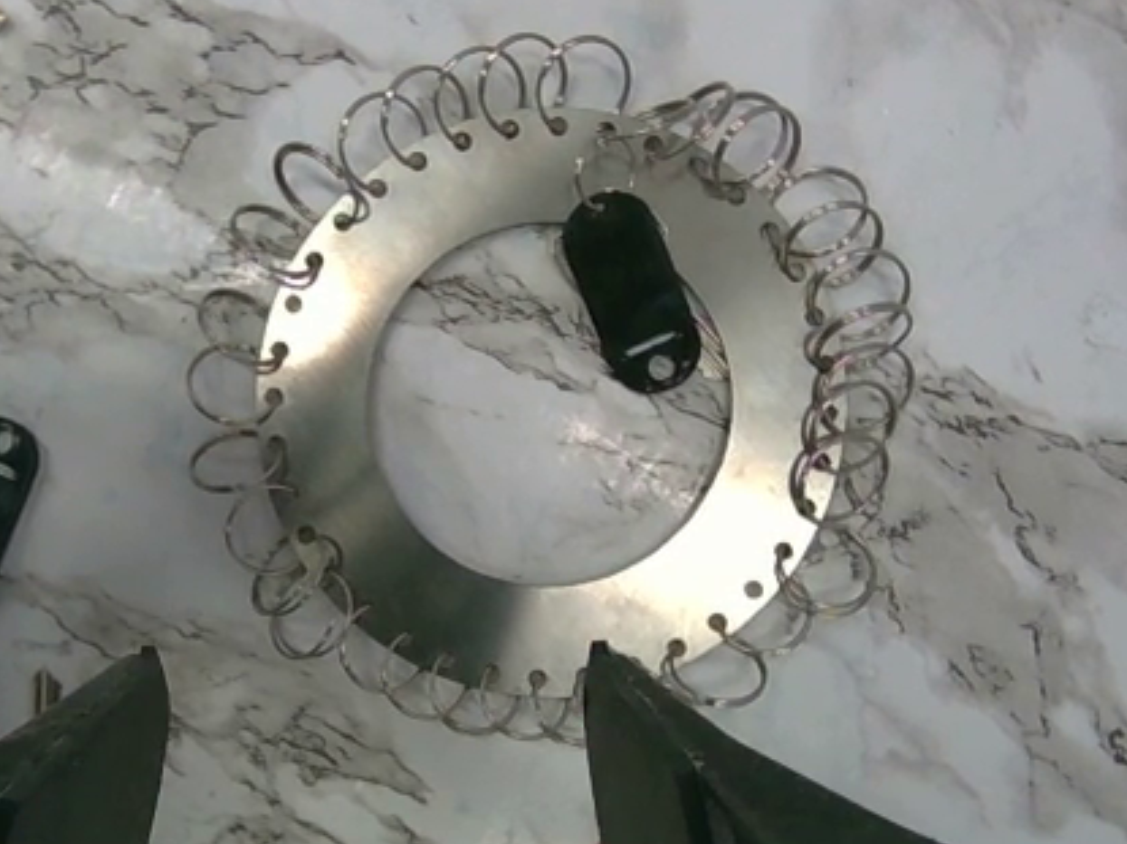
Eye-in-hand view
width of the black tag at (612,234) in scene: 2.2 cm
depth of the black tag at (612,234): 24.9 cm
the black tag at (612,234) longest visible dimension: 4.9 cm
